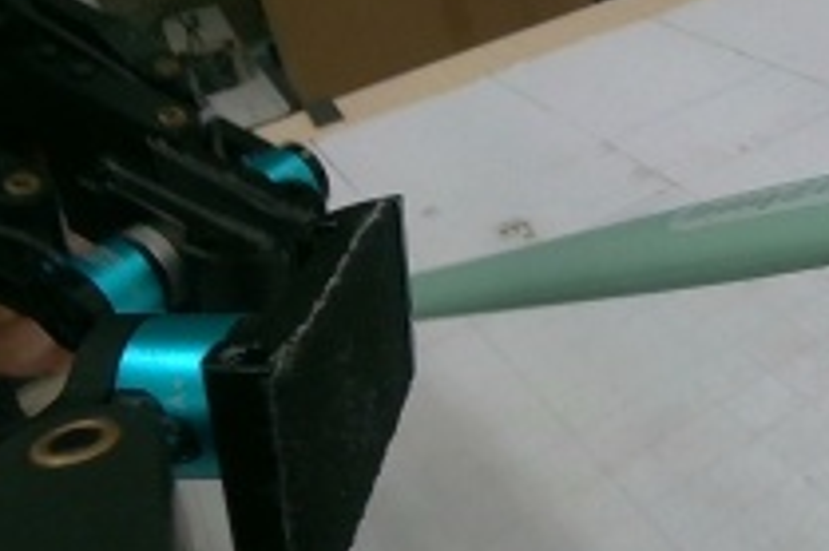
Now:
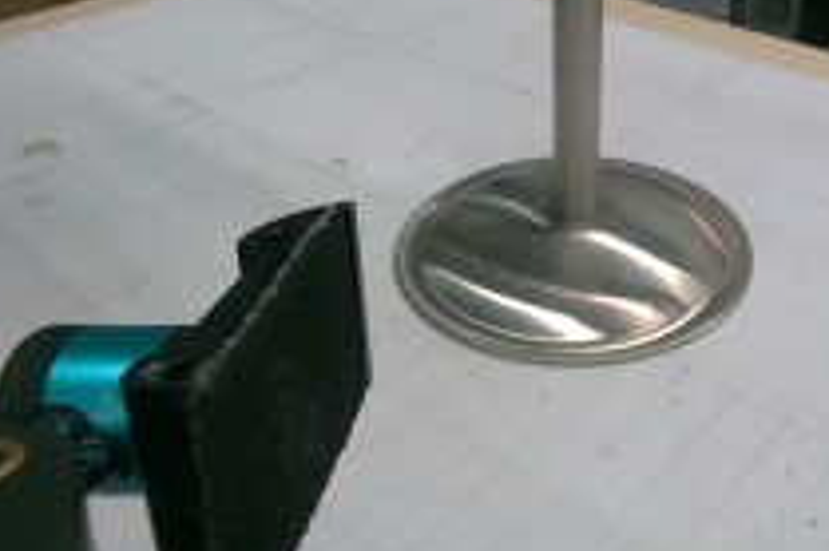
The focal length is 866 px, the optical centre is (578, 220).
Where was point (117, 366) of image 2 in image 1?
on the gripper
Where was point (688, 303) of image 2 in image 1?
out of view
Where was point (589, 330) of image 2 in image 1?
out of view
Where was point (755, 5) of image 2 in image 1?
out of view
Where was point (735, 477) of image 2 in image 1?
out of view
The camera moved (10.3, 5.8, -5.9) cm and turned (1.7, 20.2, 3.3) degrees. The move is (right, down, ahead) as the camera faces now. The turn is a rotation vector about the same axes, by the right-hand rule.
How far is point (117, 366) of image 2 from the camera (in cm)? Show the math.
Same point in image 1: it moves with the camera, so can't triangulate
Depth ≈ 7.2 cm
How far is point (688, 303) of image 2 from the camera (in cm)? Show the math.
Same point in image 1: out of view, so can't triangulate
Depth ≈ 32.7 cm
